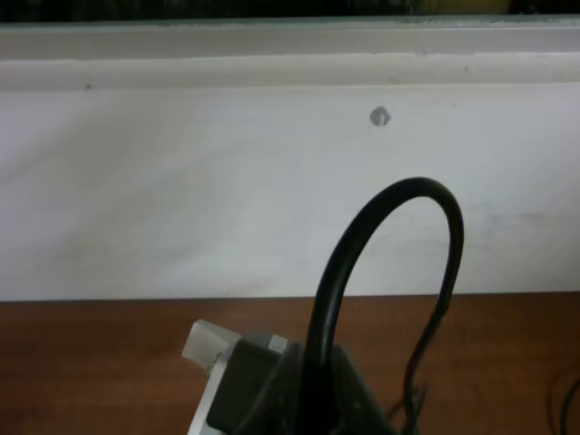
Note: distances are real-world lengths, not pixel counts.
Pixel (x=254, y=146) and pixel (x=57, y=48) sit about 6.8 inches from each other.
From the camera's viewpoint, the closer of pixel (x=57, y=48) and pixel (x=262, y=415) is pixel (x=262, y=415).
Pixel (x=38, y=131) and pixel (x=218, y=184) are 6.3 inches apart.
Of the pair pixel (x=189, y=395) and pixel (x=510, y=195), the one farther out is pixel (x=189, y=395).
